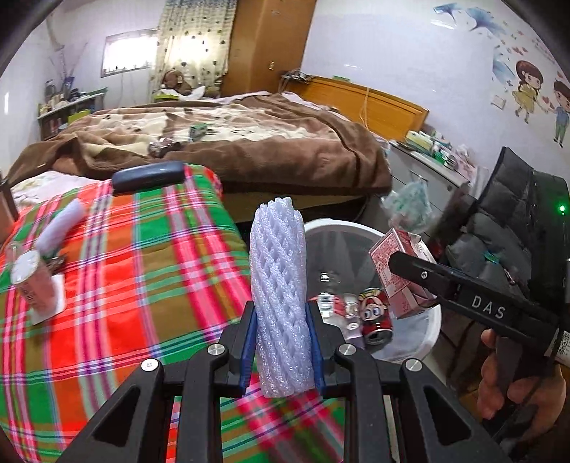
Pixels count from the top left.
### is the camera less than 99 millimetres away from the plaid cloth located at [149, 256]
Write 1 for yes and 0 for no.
0

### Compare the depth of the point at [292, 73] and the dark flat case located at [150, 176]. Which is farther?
The point at [292, 73].

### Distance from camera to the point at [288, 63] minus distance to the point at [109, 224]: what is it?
Around 1480 millimetres.

